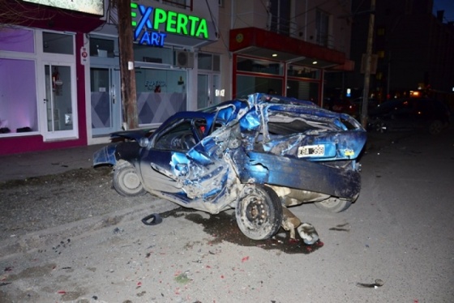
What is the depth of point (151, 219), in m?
6.00
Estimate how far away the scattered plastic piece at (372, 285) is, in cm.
396.1
